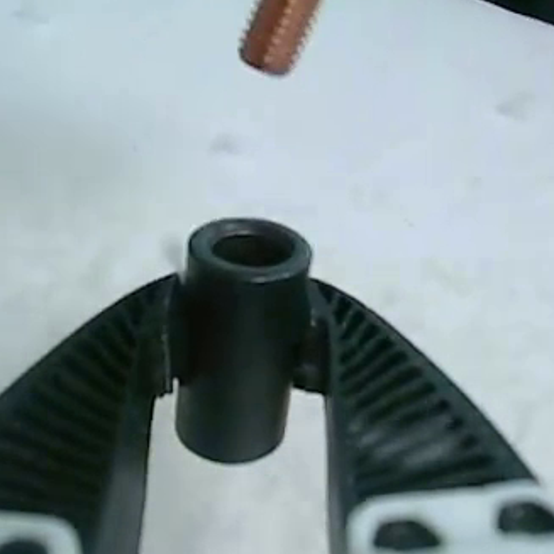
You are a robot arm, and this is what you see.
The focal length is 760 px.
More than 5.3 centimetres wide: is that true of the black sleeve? No.
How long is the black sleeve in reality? 4.2 centimetres.
